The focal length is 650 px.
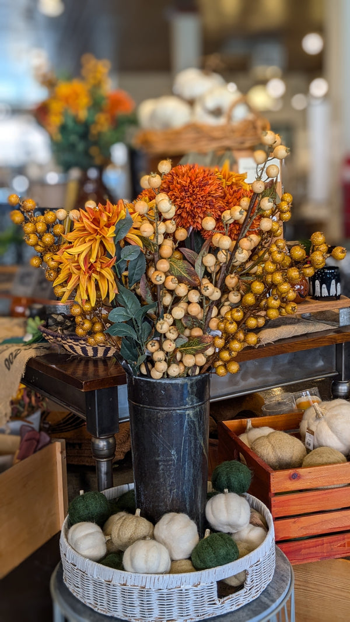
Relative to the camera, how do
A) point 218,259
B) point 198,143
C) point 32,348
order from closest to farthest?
1. point 218,259
2. point 32,348
3. point 198,143

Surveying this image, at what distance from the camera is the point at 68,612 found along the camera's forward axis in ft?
2.82

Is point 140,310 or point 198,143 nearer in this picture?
point 140,310

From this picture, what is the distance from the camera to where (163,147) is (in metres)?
2.92

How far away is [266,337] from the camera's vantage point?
1392 mm

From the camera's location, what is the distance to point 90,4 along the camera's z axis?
7148 millimetres

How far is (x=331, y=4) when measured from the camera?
6941 millimetres

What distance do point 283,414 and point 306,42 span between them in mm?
7047

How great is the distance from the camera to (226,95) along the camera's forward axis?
2910 mm

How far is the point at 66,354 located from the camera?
139cm

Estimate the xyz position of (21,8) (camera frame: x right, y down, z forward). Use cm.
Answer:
(-169, -334, 720)

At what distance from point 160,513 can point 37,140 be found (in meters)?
13.7

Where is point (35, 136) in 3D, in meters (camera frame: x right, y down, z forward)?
(-2.92, -3.67, 13.73)

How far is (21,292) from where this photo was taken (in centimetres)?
237

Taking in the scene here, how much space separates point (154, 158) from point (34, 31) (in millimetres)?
6023

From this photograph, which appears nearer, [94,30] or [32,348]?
[32,348]

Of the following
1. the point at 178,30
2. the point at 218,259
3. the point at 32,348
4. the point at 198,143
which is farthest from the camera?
the point at 178,30

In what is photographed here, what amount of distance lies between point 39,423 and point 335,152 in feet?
22.1

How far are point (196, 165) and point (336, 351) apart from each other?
0.79 meters

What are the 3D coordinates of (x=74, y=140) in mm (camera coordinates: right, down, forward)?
(-499, -849, 3260)

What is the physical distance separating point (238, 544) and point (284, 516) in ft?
0.57

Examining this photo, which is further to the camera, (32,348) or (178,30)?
(178,30)

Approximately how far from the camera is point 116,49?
938cm
